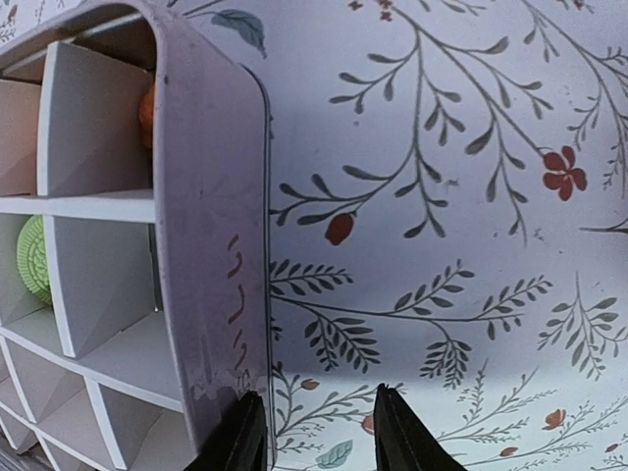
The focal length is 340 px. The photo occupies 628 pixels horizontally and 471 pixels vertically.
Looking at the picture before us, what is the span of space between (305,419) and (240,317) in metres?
0.064

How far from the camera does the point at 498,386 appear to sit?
0.105 m

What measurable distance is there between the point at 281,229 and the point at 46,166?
0.074 metres

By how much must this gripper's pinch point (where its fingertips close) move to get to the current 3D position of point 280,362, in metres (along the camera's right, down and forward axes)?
(-0.014, -0.004, 0.024)

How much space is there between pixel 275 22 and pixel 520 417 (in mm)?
178

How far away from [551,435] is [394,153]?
14.2 centimetres

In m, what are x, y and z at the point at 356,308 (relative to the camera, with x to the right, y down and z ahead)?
(0.014, 0.025, 0.109)

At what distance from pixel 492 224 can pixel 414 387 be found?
0.211 ft

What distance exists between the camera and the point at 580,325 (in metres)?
0.096

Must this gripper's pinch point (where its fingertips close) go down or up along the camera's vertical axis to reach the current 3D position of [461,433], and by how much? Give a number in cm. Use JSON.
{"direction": "down", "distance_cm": 2.9}

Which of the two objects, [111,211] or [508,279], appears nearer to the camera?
[111,211]

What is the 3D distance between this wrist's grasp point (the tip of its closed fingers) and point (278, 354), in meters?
0.029

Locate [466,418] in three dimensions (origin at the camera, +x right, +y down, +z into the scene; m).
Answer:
(0.060, 0.074, 0.110)

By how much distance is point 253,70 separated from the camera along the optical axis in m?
0.101

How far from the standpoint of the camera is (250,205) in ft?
0.307

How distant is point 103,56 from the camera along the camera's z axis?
7.7 centimetres

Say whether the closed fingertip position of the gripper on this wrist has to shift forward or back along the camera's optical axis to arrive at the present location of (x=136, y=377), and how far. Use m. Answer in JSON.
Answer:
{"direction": "back", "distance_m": 0.019}

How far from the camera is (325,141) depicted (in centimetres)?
10.1

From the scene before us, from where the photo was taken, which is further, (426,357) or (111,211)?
(426,357)

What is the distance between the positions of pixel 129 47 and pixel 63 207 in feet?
0.167

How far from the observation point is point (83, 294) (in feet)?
0.258

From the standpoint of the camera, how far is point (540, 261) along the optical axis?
0.314ft

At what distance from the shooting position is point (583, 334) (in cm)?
9.6

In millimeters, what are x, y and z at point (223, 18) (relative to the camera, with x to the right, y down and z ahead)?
(-33, -77, 99)
